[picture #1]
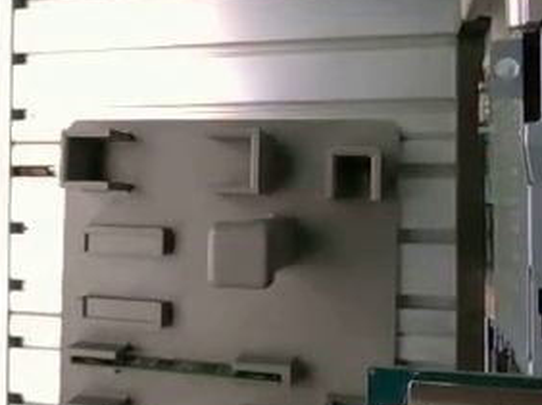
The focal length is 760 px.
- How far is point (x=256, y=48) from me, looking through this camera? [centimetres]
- 41.6 cm
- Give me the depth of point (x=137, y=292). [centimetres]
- 41.3 cm
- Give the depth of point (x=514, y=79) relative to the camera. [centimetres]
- 29.5 cm
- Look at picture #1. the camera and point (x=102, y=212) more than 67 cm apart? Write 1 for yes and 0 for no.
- 0
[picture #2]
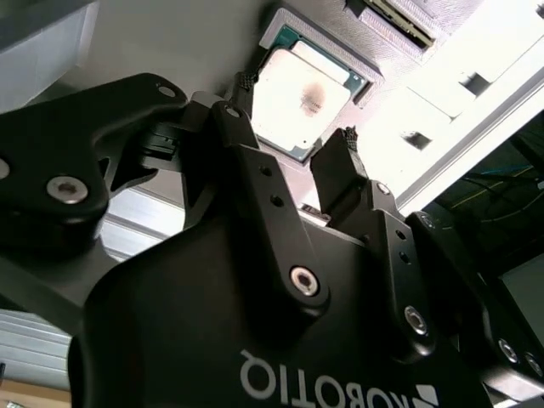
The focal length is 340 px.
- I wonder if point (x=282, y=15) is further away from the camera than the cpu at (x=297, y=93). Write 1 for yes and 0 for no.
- 0
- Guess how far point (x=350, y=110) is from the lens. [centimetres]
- 18.2 cm
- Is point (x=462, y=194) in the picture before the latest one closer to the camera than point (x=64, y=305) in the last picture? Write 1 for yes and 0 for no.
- 0
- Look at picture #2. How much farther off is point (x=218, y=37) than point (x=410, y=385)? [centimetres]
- 8.2 cm
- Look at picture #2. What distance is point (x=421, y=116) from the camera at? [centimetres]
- 18.5 cm
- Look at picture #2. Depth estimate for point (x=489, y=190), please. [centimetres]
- 121.9 cm
